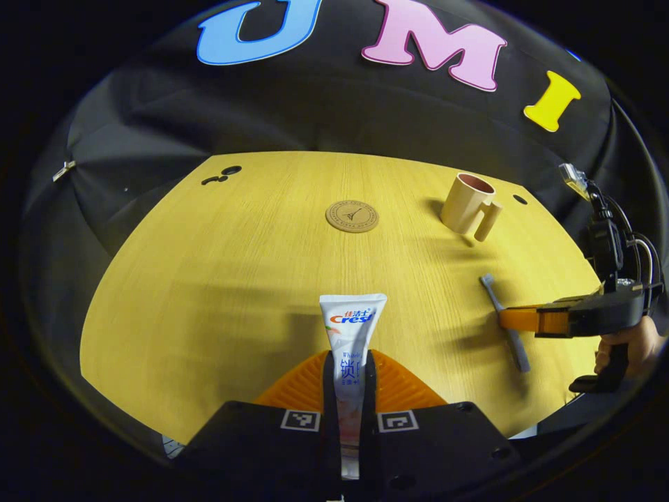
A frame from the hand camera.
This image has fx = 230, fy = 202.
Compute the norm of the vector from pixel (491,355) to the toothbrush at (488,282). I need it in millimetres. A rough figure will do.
133
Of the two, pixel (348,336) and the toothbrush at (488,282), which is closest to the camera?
pixel (348,336)
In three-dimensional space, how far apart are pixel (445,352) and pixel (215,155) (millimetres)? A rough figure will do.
749
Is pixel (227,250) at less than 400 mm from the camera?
yes
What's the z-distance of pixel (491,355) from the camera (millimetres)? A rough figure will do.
205
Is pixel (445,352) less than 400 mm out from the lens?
yes
